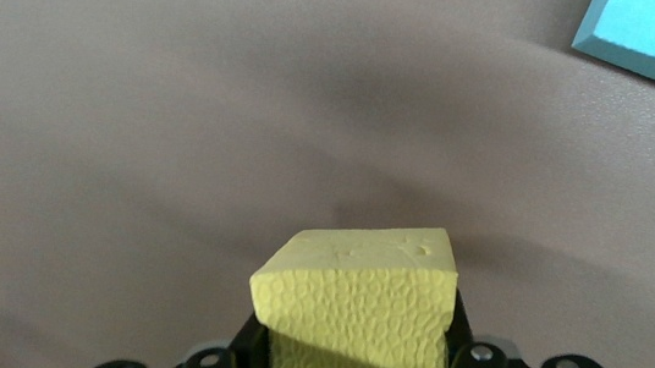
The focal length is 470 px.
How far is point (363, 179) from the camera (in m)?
0.236
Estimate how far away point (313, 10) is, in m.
0.234
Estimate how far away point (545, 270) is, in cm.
21.7
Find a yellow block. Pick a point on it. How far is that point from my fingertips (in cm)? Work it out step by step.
Where the fingertips would meet: at (362, 308), depth ≈ 16.4 cm
Yellow block: at (354, 305), depth ≈ 12.7 cm
Forward = object depth - fingertip depth = 12.7 - 16.4 = -3.7 cm
Right of the fingertips ≈ 0.0 cm
Down from the fingertips ≈ -1.5 cm
Straight-line distance = √(forward² + right² + down²) = √((-3.7)² + 0.0² + (-1.5)²) = 4.0 cm
